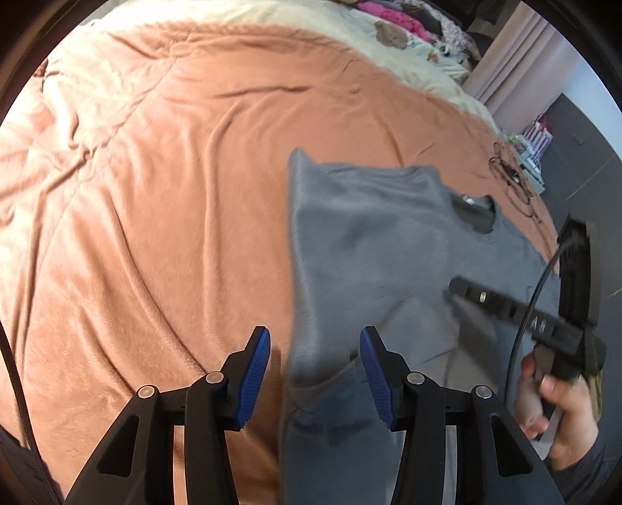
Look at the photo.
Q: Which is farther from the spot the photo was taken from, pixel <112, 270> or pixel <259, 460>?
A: Pixel <112, 270>
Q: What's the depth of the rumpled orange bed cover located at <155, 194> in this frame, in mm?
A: ~176mm
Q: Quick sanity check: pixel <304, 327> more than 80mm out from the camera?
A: Yes
